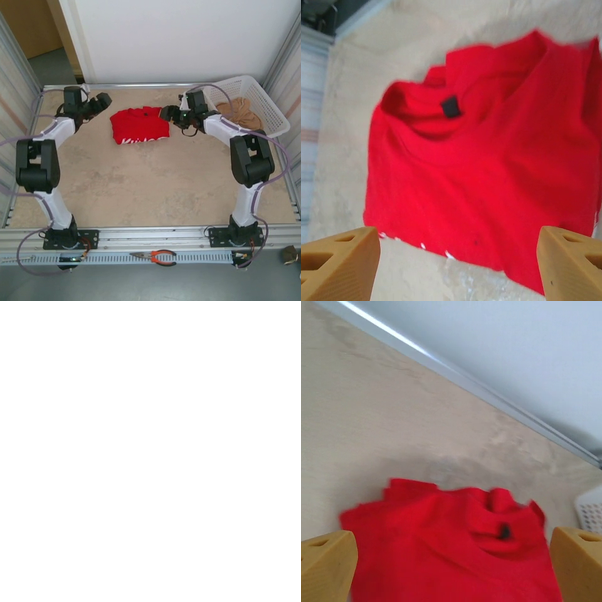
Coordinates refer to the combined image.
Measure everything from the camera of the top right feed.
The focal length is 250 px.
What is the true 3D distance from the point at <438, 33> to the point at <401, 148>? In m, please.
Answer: 0.156
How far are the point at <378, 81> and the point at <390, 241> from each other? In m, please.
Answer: 0.250
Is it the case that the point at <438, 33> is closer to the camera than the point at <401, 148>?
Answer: No.
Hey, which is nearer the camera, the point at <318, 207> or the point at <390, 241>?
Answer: point at <390, 241>
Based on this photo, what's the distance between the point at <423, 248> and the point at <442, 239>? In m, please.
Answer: 0.036
